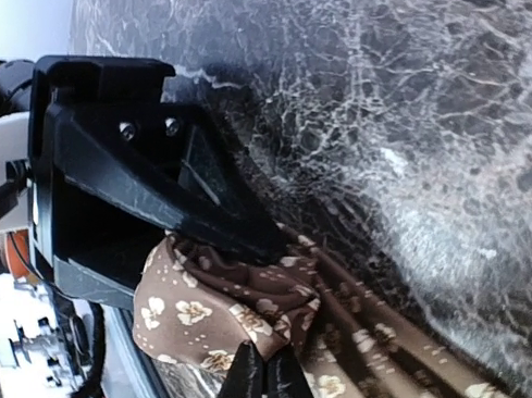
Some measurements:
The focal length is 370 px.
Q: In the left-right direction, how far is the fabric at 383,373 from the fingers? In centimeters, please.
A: Seen from the wrist camera, the fabric at 383,373 is offset from the fingertips by 2.9cm to the right.
